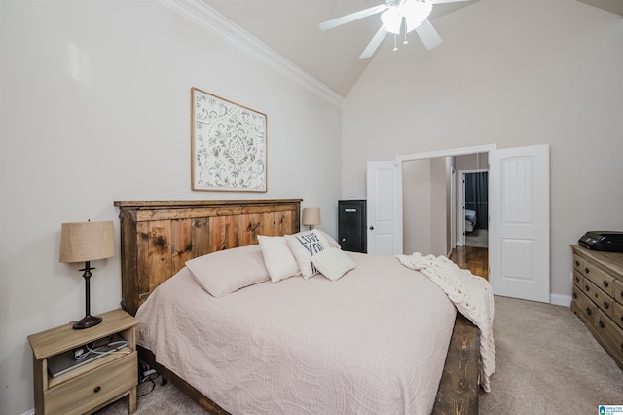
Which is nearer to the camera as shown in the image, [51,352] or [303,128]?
[51,352]

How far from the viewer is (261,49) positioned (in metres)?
2.99

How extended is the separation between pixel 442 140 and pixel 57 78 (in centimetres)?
428

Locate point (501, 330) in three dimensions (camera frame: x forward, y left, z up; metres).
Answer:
(2.55, -1.91, -1.24)

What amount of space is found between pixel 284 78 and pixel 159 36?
1621 mm

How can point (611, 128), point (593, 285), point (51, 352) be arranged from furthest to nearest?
point (611, 128), point (593, 285), point (51, 352)

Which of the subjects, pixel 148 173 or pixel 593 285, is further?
pixel 593 285

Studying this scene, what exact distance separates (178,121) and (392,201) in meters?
3.27

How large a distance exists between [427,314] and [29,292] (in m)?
2.35

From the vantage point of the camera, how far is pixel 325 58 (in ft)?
12.0

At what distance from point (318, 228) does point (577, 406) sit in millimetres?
3137

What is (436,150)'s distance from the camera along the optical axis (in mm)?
3922

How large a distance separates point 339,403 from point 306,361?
197mm

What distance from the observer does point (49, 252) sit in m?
1.61

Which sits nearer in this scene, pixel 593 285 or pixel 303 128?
pixel 593 285

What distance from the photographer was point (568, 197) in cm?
316

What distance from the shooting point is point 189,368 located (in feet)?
4.93

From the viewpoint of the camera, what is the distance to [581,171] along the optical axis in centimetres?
309

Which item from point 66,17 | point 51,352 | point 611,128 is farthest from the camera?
point 611,128

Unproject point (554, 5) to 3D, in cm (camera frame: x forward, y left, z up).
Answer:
(318, -303, 252)

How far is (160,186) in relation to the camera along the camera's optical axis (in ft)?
7.10

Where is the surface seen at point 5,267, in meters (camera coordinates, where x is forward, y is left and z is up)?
(1.47, 1.77, -0.35)

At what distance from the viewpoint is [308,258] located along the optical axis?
217 centimetres
